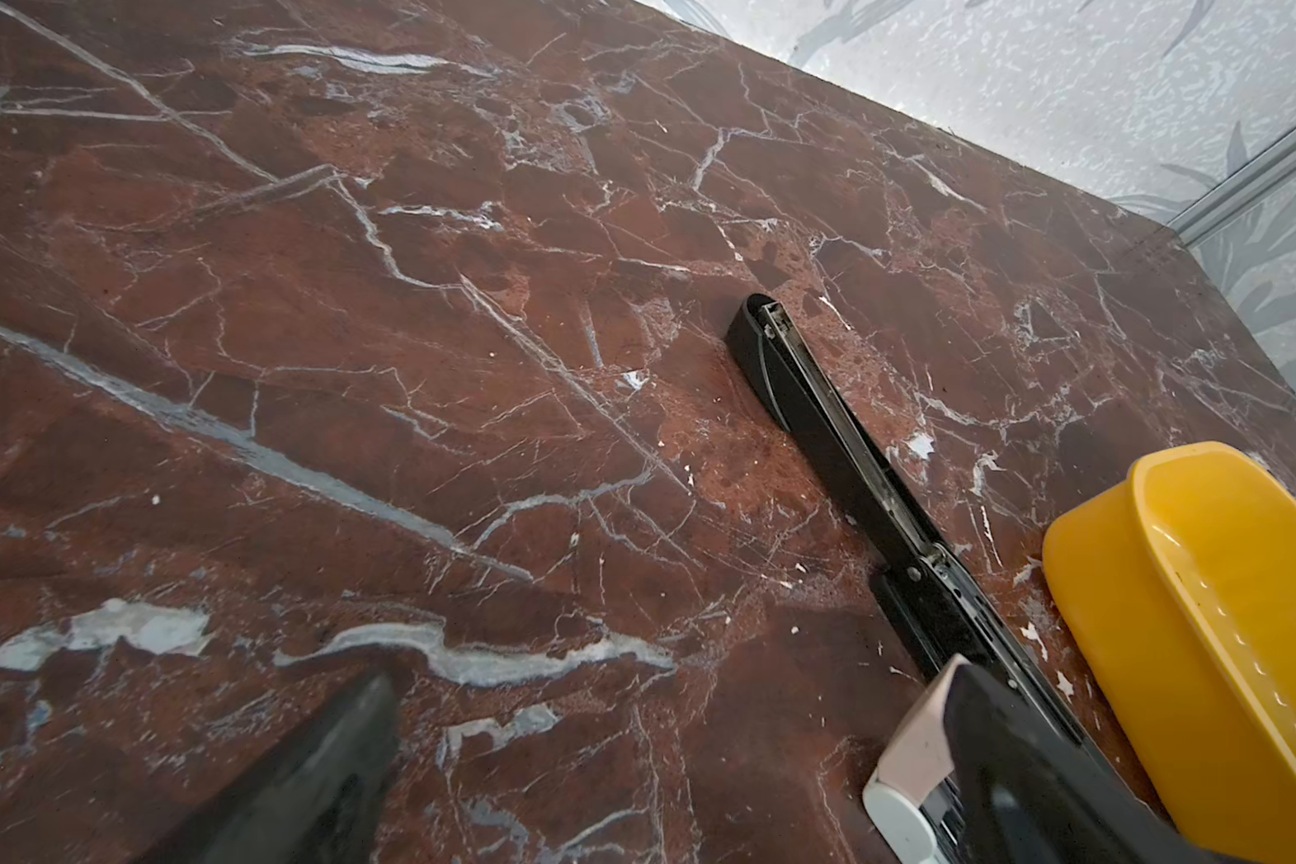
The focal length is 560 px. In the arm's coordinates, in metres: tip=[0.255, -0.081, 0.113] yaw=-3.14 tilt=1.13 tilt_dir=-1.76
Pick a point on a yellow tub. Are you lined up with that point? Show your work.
Yellow tub: at (1224, 671)
Going straight down, the gripper lands at: (534, 755)
Error right in the picture ≈ 0.261 m
Error up in the picture ≈ 0.028 m
Picture right, in the arm's axes = (cos(yaw), sin(yaw)) = (cos(-3.14), sin(-3.14)) = (-1.000, -0.002)
Picture up, in the arm's axes = (-sin(yaw), cos(yaw)) = (0.002, -1.000)
Move = error right · picture right + error up · picture up = 0.261 · (-1.000, -0.002) + 0.028 · (0.002, -1.000) = (-0.261, -0.029) m
Target = tip + move = (0.255, -0.081) + (-0.261, -0.029) = (-0.006, -0.110) m
Length of the move = √((-0.261)² + (-0.029)²) = 0.263 m
Lined up (within 0.02 m)? 0.263 ≥ 0.02, so no
